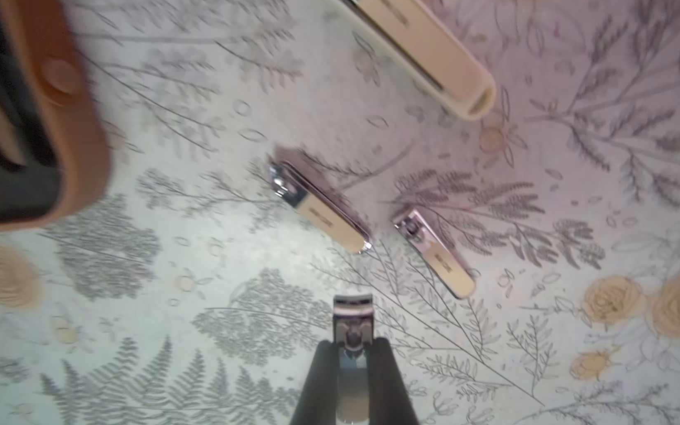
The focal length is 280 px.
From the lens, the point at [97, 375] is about 0.176 meters away.
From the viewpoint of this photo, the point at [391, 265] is 0.142 meters away.
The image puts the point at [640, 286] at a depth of 0.138 meters.
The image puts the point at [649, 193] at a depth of 0.124 meters.
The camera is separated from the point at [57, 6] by 0.113 meters.
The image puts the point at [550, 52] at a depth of 0.109 meters.
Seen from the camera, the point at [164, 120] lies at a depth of 0.127 meters.
